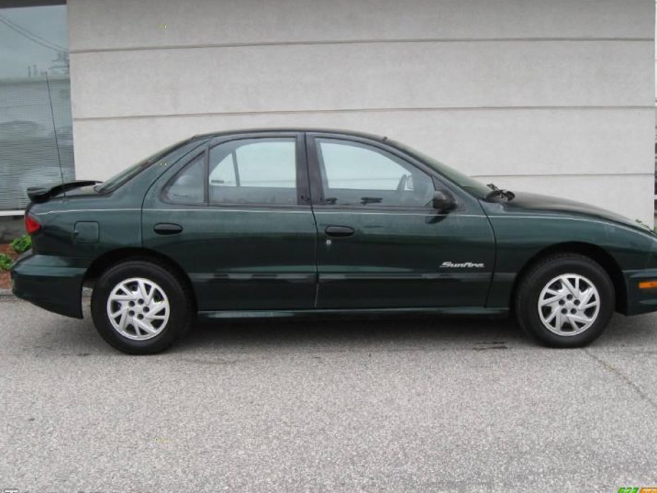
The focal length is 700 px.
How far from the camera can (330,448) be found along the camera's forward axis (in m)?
3.52

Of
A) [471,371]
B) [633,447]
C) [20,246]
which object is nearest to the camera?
[633,447]

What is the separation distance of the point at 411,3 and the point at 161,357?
18.9 feet

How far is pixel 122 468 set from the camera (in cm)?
333

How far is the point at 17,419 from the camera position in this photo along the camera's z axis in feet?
12.9

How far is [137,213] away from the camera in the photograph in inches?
194

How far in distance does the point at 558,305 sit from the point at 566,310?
72 mm

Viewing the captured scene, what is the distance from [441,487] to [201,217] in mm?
2633

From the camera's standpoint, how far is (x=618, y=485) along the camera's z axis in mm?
3100

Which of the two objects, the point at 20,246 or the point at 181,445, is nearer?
the point at 181,445

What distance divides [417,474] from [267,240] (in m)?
2.18

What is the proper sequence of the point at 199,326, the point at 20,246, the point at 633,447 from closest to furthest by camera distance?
the point at 633,447
the point at 199,326
the point at 20,246

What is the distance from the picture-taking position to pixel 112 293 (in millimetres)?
4915

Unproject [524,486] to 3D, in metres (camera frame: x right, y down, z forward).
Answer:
(0.87, 1.07, 3.10)

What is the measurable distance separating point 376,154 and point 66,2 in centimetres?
582

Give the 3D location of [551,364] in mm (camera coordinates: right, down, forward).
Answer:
(1517, 801, 4752)

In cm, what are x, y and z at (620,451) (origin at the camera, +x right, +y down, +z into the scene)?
(144, 101, 343)

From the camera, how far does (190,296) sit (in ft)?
16.5

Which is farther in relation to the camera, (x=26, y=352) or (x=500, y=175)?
(x=500, y=175)

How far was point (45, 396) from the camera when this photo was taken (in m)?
4.32

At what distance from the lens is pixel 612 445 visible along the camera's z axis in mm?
3495

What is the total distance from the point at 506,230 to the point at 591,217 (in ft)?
2.17

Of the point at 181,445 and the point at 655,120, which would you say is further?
the point at 655,120
